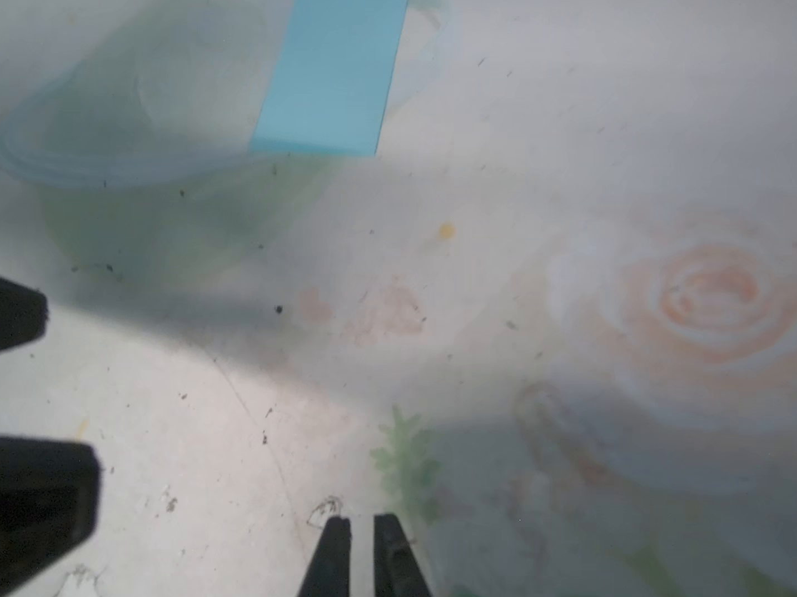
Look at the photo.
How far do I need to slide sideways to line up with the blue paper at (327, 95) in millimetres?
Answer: left: 14
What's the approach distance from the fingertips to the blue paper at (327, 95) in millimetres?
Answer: 147
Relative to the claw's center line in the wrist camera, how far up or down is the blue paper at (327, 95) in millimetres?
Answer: up: 97
